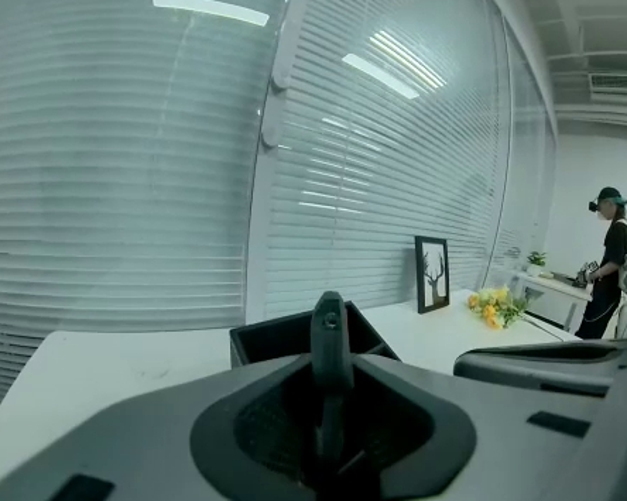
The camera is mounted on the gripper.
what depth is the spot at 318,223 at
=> 42.5 centimeters
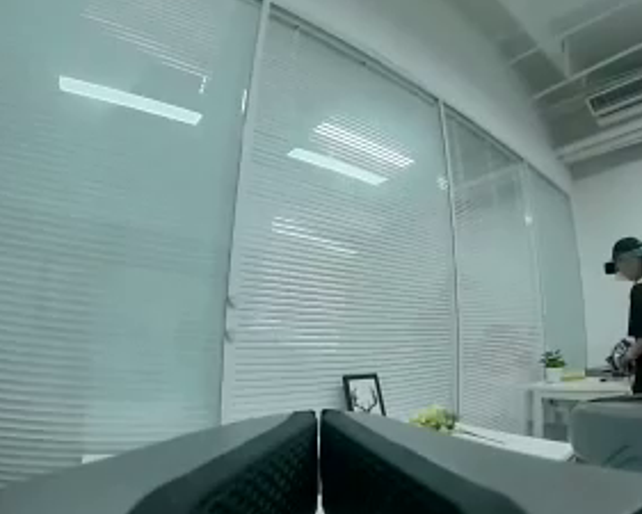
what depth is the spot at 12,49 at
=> 71.7 centimeters
